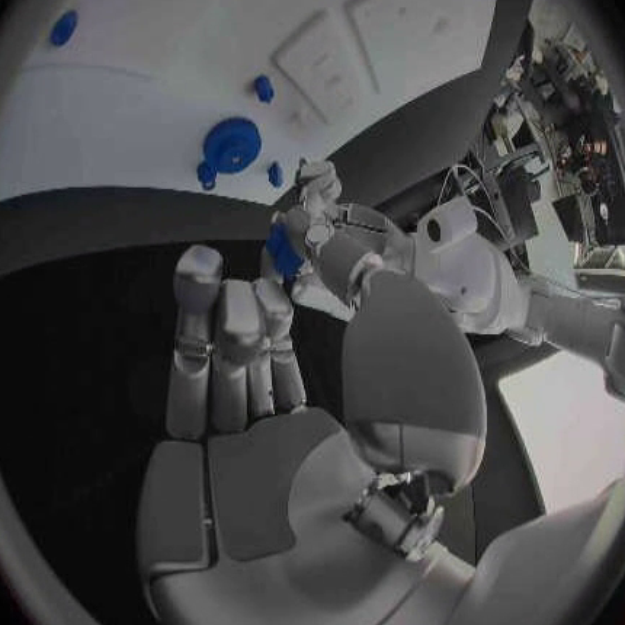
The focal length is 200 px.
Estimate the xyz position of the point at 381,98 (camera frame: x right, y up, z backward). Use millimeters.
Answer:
(85, 204, -170)

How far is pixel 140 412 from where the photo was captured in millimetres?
368

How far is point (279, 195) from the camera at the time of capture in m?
0.319

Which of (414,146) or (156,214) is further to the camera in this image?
(414,146)

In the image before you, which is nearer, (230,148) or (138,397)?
(230,148)

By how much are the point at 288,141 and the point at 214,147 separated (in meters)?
0.095

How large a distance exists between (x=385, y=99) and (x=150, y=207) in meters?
0.317

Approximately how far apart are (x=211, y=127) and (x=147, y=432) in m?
0.565

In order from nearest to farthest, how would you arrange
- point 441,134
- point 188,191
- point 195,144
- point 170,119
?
point 170,119
point 195,144
point 188,191
point 441,134

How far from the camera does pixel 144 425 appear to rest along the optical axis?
0.367 meters

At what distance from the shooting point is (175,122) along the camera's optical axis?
0.109m

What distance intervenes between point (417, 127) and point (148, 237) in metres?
0.477

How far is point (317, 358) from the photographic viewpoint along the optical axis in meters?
1.119

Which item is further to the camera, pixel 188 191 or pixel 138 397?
pixel 138 397

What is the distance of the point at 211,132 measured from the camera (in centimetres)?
13.9

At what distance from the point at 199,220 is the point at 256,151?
0.166m

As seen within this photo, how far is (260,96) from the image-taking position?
0.381ft

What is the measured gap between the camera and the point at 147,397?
39.4cm

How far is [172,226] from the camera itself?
25.0 cm

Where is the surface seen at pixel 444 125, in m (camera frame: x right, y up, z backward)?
(0.256, 0.280, -0.256)

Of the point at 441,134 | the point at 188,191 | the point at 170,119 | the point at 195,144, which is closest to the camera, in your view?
the point at 170,119

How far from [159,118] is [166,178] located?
72 millimetres

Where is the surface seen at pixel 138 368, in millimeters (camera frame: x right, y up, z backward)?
(-465, -129, -396)
